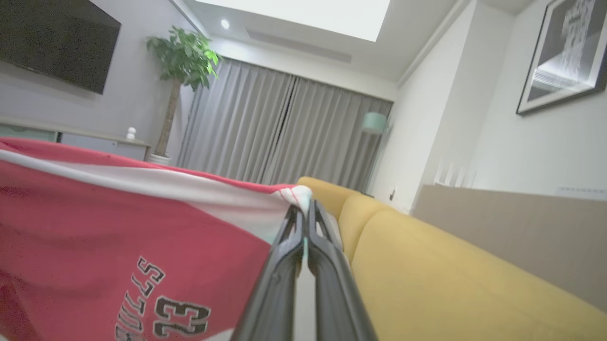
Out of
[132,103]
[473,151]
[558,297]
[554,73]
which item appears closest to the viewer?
[558,297]

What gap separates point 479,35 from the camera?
4.876ft

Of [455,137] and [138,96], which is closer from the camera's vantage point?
[455,137]

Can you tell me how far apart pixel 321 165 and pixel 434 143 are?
205.3cm

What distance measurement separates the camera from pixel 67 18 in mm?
1691

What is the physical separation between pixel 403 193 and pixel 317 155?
1873 millimetres

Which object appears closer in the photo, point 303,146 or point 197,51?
point 197,51

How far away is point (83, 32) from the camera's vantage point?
184.3 centimetres

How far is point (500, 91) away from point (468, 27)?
0.495 meters

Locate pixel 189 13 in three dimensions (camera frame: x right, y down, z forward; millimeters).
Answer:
(-1497, -2319, 2988)

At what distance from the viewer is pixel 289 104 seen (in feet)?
11.548

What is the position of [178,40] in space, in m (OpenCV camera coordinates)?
(-1.513, -1.799, 2.763)

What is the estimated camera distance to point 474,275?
464 millimetres

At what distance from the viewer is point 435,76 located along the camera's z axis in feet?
6.297

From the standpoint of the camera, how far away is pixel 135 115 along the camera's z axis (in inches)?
106.08

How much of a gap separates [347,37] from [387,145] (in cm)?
136.1

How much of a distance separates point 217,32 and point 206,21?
238mm

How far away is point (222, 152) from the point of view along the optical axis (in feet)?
11.845

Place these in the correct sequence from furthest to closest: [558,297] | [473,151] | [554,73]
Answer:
[473,151] > [554,73] > [558,297]

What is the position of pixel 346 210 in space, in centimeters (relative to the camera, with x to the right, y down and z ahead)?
(39.4, 19.2, 214.7)

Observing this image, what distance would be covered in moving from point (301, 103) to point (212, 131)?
1.434 meters

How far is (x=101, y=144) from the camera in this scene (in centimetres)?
203.1

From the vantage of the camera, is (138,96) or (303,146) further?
(303,146)
